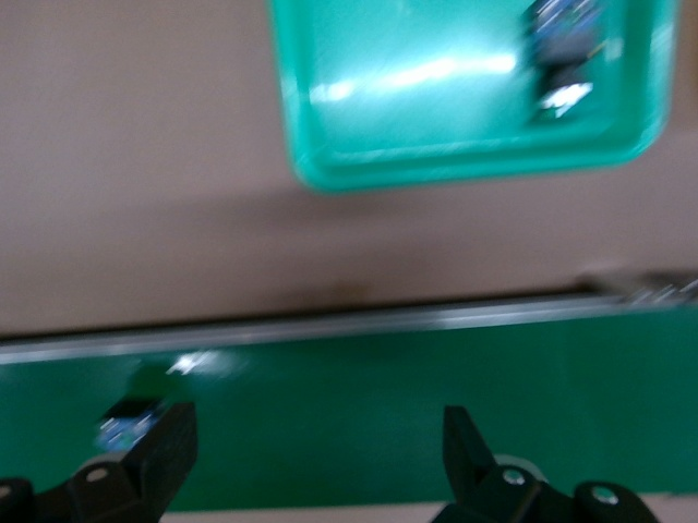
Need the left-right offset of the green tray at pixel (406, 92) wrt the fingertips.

About 52 millimeters right.

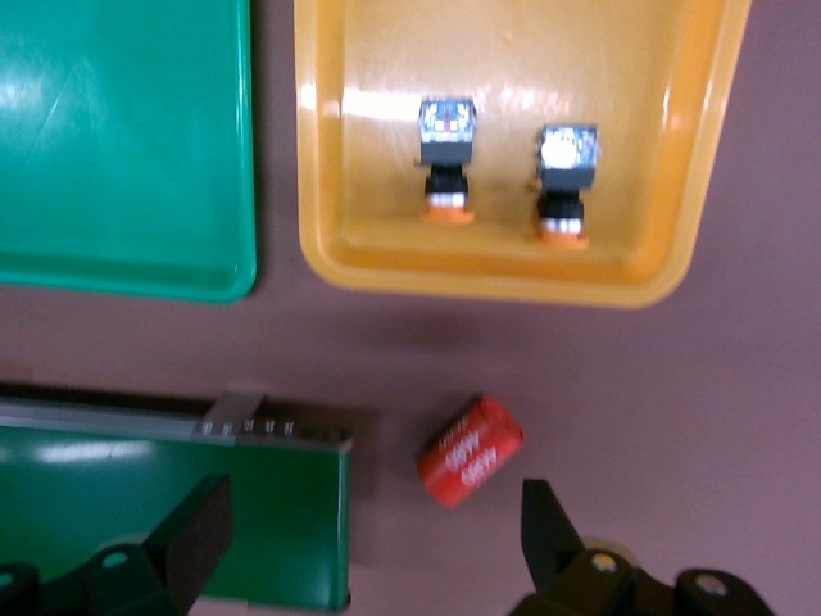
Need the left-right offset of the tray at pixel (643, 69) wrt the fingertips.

About 162 millimeters right.

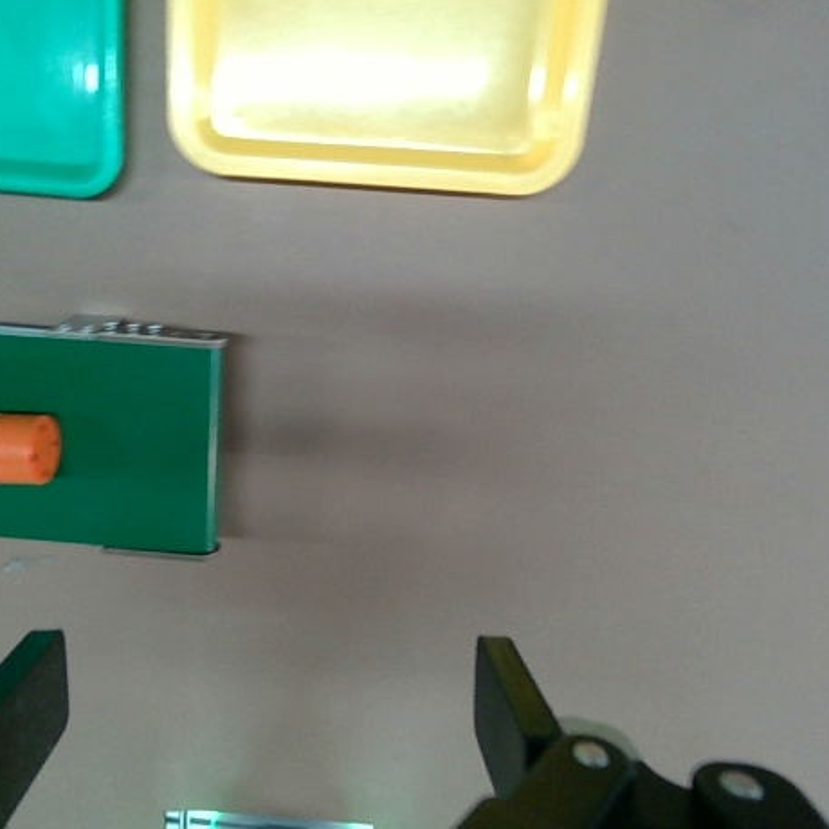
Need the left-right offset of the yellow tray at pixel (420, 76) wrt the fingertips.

About 78 millimeters right.

